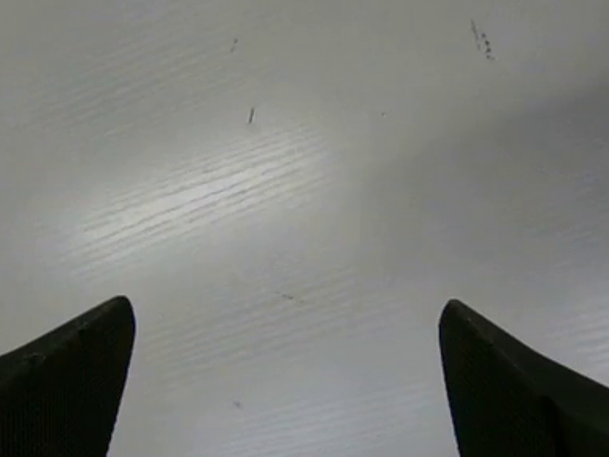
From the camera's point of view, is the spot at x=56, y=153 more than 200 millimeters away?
Yes

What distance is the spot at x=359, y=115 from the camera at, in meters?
Depth: 0.307 meters.

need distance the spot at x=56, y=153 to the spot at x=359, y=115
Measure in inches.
About 6.6 inches apart.

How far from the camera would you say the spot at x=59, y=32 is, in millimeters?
It's 328 millimeters away.

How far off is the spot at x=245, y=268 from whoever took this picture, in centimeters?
It's 33.3 centimeters away.

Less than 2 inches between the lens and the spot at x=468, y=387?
No

